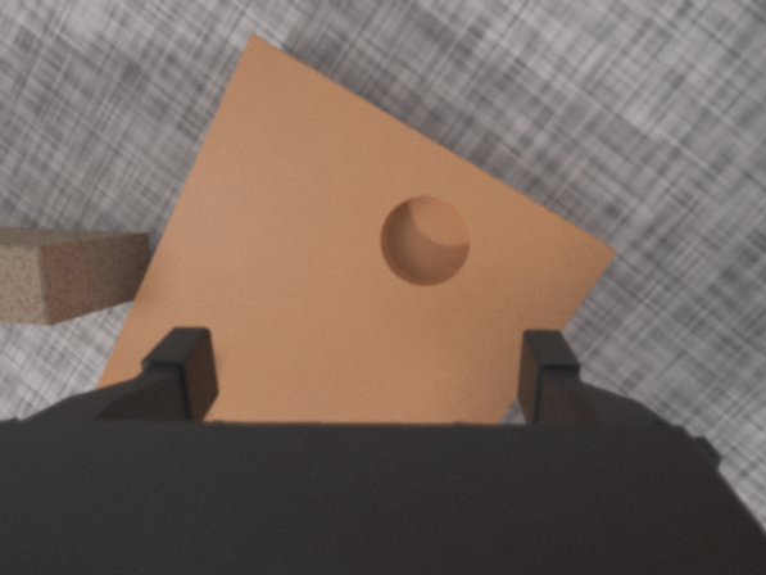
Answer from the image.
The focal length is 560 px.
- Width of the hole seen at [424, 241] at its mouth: 3cm
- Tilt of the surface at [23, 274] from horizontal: 0°
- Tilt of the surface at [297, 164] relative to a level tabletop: 0°
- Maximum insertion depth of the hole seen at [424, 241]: 1cm
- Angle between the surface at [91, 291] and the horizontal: 90°
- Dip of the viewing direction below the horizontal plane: 74°
